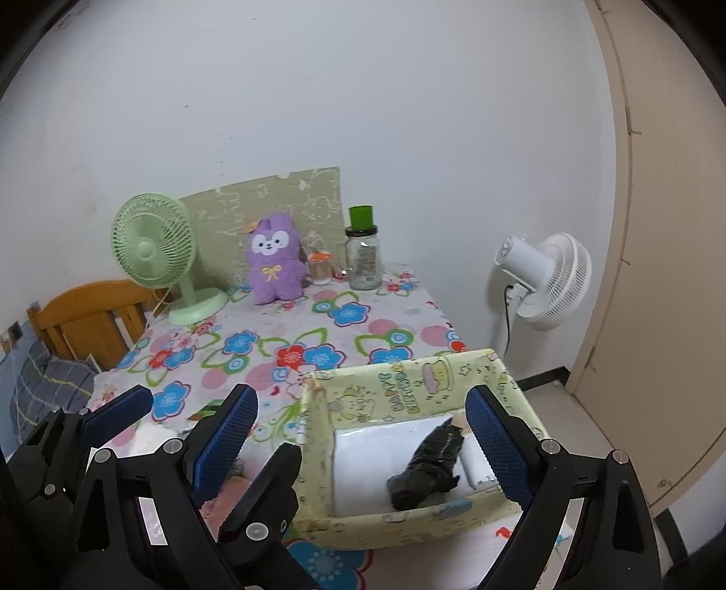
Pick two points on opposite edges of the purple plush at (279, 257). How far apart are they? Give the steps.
Physical size ≈ 13.2 cm
Edges: (247, 262), (302, 254)
Size in the image = √((302 - 247)² + (262 - 254)²) = 56 px
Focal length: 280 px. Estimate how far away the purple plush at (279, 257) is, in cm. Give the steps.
Depth = focal length · physical size / size in the image = 280 · 13.2 / 56 = 66.0 cm
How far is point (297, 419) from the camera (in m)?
0.335
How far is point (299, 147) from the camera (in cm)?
59.6
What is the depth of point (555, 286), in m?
0.583
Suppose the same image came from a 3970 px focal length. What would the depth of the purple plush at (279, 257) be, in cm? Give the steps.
Depth = focal length · physical size / size in the image = 3970 · 13.2 / 56 = 935.8 cm
